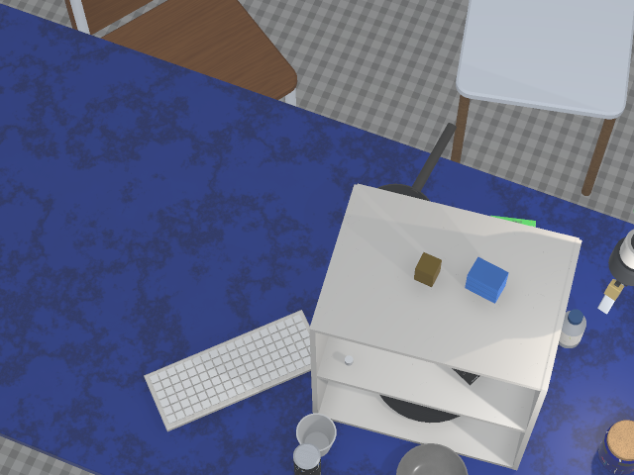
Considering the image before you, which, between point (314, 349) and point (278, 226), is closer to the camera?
point (314, 349)

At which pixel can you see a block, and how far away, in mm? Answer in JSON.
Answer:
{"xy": [427, 269], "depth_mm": 2575}

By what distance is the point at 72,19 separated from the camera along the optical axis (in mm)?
3699

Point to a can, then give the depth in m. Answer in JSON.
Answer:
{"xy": [307, 459], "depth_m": 2.820}

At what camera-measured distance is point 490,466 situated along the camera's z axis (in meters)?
2.949

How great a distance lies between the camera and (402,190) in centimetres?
314.2

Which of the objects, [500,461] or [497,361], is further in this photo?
[500,461]

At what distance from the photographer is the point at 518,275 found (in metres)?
2.621

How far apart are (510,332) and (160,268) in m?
0.894

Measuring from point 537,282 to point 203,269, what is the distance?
830 mm

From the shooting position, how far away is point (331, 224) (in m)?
3.192

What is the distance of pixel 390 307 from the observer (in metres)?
2.597

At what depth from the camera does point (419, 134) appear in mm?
4256

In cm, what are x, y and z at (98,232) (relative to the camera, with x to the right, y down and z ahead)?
(-47.6, -1.2, 318.9)

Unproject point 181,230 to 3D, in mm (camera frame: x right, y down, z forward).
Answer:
(-294, -16, 3189)

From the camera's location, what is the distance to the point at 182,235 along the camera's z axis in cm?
318.4

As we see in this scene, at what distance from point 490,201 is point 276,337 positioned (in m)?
0.569

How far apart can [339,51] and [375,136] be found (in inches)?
45.09

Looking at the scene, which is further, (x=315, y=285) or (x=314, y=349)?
(x=315, y=285)
